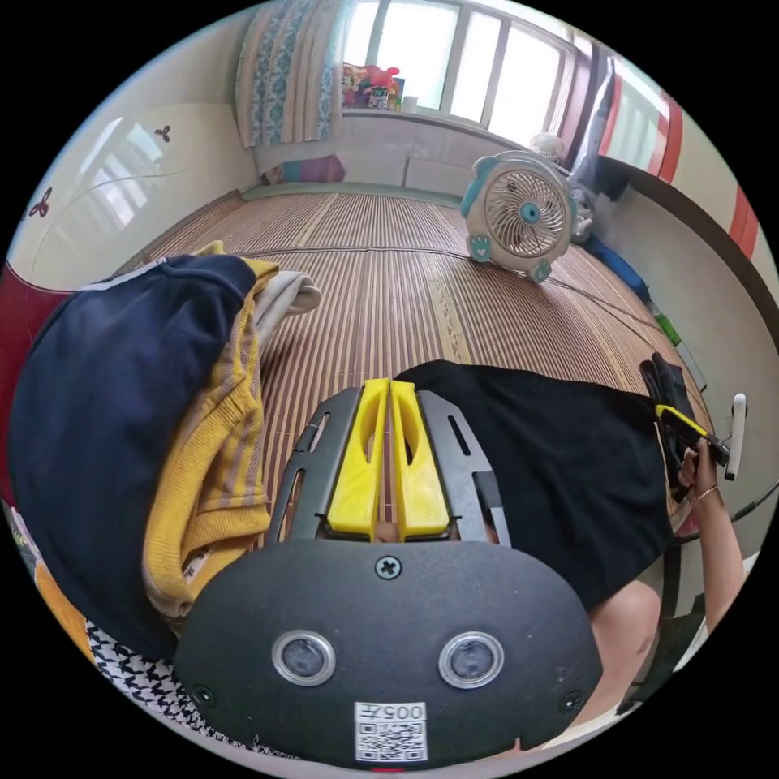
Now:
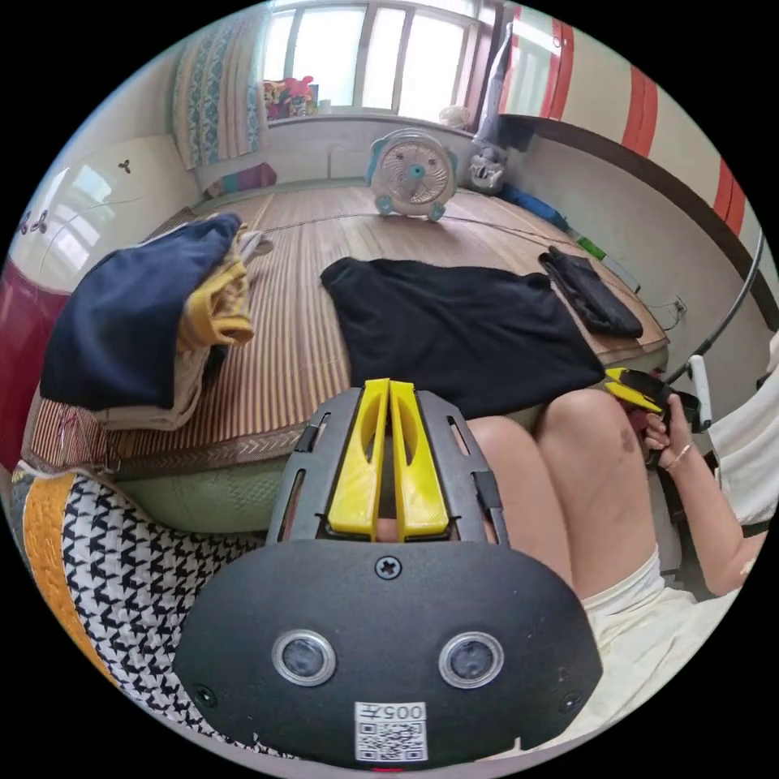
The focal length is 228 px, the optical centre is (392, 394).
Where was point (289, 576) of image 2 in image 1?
on the gripper
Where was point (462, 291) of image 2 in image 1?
[573, 441]
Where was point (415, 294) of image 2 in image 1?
[523, 451]
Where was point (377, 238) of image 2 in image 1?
[472, 308]
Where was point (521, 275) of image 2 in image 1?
[625, 397]
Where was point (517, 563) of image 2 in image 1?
on the gripper
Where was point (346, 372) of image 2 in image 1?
hidden
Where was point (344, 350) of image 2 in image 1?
hidden
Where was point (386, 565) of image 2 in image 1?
on the gripper
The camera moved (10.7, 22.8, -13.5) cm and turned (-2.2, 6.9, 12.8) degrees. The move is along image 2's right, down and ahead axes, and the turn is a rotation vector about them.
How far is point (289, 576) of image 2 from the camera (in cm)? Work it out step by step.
Match in image 1: it moves with the camera, so can't triangulate
Depth by eye ≈ 4.2 cm
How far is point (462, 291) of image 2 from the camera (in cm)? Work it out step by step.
Match in image 1: (573, 441)
Lens distortion: too large to triangulate
Depth by eye ≈ 46.2 cm
